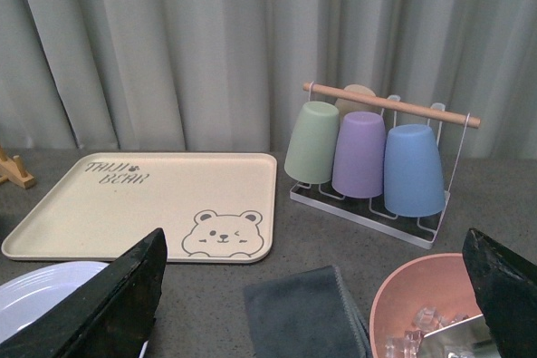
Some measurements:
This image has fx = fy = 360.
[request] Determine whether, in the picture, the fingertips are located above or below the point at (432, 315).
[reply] Above
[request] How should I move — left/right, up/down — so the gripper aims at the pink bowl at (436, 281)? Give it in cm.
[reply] Right 14.9 centimetres, then down 21.7 centimetres
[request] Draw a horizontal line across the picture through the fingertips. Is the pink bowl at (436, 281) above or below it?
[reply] Below
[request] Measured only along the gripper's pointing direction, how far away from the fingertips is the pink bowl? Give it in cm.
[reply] ~17.3 centimetres
